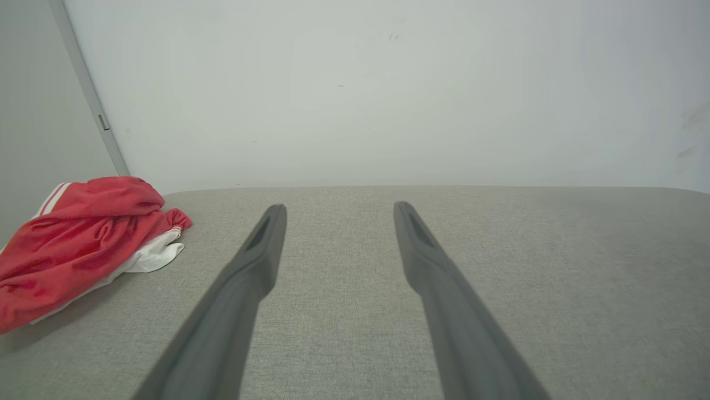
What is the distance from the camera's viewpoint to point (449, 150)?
2.087ft

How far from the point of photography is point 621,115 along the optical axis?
23.48 inches

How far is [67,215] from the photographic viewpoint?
25.4 centimetres

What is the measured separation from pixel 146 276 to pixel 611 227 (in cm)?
58.4

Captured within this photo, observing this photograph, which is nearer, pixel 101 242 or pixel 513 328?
pixel 513 328

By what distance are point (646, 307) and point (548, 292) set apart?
89 millimetres

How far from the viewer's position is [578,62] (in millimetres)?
552

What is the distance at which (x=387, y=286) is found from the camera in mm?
268

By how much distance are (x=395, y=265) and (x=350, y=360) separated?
0.111 meters

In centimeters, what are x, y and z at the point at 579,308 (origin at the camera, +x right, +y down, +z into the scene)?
(20.7, 10.7, 24.1)

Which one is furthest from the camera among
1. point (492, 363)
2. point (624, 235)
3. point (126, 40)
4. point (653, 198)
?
point (126, 40)

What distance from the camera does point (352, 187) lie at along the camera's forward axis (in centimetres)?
49.3

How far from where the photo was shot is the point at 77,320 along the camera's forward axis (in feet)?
0.796

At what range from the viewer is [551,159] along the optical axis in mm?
644

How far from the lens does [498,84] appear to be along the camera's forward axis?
57.4 cm

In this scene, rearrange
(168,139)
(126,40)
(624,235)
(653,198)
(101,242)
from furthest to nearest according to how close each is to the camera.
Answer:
1. (168,139)
2. (126,40)
3. (653,198)
4. (624,235)
5. (101,242)

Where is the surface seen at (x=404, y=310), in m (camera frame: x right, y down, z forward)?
(0.045, 0.107, 0.245)

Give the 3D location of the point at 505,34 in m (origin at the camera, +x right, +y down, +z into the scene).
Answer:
(0.304, -0.318, 0.534)

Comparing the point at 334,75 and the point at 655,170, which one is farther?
the point at 655,170

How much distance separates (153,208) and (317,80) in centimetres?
39.5

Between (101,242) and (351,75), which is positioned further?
(351,75)

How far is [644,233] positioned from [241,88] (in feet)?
2.394

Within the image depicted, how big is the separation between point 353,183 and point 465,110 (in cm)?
30.5
